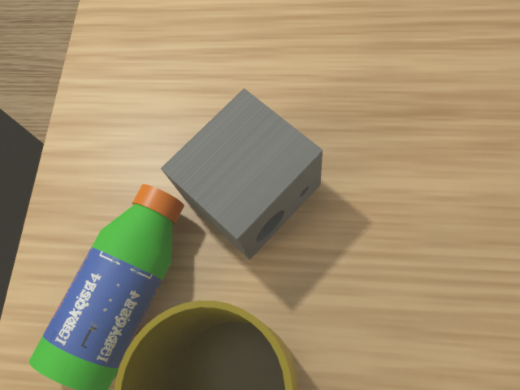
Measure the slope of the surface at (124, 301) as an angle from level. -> 45 degrees.
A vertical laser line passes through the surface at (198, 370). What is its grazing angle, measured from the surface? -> 90 degrees.
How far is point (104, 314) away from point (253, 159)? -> 11.9 centimetres.
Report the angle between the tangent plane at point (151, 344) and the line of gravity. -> 0 degrees.
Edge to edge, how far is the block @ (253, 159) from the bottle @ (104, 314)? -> 0.4 centimetres.
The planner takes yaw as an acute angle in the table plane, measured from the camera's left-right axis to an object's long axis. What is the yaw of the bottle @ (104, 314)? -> 66 degrees.
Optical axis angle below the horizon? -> 70 degrees.
